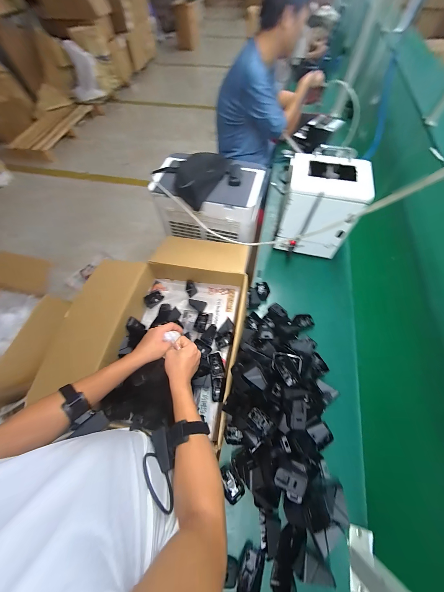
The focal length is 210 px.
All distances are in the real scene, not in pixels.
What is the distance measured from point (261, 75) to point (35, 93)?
2.002m

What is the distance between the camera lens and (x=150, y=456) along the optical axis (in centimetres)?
37.4

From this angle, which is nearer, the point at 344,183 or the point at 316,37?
the point at 344,183

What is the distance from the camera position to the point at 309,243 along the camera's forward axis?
804mm

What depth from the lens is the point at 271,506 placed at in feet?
1.511

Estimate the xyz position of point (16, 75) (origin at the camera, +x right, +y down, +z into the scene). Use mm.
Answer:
(-1584, -1699, 1641)

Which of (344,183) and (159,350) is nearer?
(159,350)

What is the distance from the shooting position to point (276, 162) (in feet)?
3.848

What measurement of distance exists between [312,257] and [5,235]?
2.247m

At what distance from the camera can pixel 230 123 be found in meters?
1.238

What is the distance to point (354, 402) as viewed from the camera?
2.270 feet

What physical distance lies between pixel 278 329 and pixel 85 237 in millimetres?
1960

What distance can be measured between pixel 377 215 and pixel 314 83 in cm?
89.1

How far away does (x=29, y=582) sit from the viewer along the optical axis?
0.461 ft

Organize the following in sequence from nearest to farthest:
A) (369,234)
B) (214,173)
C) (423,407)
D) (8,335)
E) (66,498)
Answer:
(66,498), (423,407), (369,234), (214,173), (8,335)

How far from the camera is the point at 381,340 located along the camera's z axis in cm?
73.9

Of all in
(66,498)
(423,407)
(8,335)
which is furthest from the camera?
(8,335)

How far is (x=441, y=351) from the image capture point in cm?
64.4

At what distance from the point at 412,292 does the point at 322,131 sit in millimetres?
869

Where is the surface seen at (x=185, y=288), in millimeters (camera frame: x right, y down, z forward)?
(-152, -32, 875)

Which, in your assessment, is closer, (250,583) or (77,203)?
(250,583)

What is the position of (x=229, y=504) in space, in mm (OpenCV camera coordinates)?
(18, 497, 509)

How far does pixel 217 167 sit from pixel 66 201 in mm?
1693
